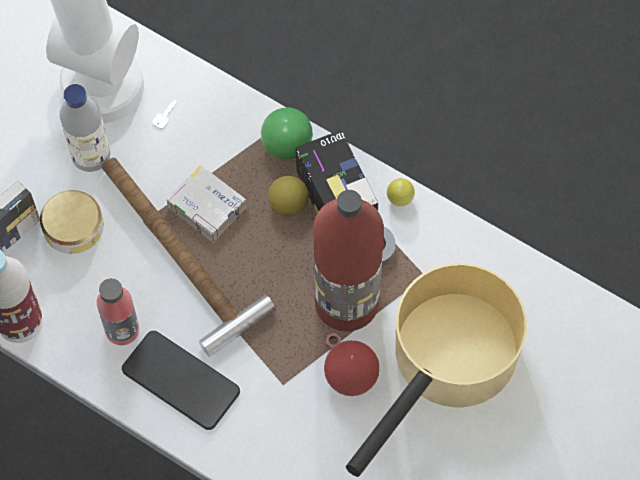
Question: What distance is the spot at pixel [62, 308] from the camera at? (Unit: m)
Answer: 2.35 m

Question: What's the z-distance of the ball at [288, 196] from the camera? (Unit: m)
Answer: 2.36 m

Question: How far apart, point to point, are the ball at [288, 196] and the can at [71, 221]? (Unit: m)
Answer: 0.30 m

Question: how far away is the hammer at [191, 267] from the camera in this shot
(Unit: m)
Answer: 2.35 m

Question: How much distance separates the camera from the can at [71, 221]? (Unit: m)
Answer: 2.37 m

